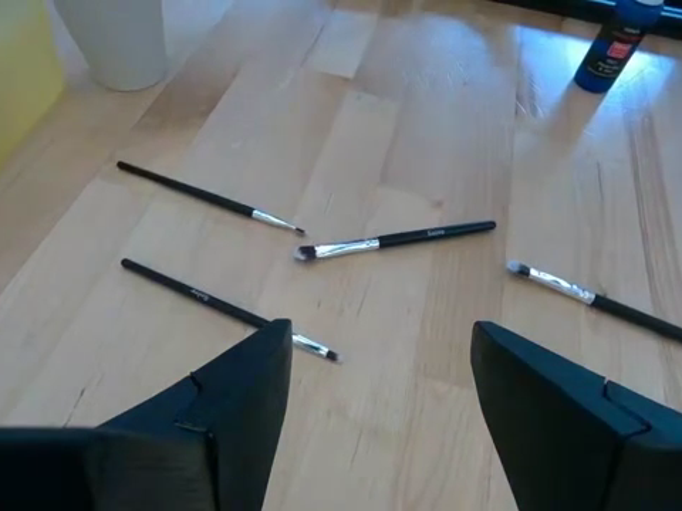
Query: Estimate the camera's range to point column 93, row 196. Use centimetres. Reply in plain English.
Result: The camera sees point column 93, row 196 at a depth of 30.1 cm.
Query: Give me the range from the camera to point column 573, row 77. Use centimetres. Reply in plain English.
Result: In this image, the depth of point column 573, row 77 is roughly 42.5 cm.
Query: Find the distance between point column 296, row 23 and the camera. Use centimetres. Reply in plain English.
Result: The estimated depth of point column 296, row 23 from the camera is 43.9 cm.
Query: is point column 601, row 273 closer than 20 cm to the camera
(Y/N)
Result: N
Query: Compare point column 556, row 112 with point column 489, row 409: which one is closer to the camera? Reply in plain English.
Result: Comparing point column 556, row 112 and point column 489, row 409, the smaller distance from the camera belongs to point column 489, row 409.
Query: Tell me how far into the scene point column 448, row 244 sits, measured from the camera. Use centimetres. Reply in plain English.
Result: The scene depth at point column 448, row 244 is 30.3 cm.
